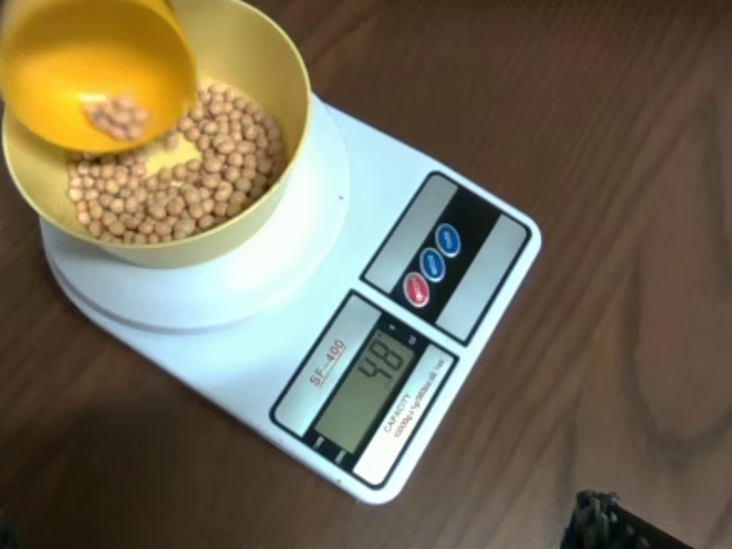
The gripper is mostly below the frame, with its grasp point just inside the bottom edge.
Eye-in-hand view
left or right of the gripper, the white scale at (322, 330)?
(A) right
(B) left
A
How far off are the gripper fingertips from the scoop at (91, 46)?
(A) 0.341m
(B) 0.201m
(C) 0.578m
B
L/R offset to the small pale yellow bowl at (246, 55) from the tips, in m?
Left 0.019m
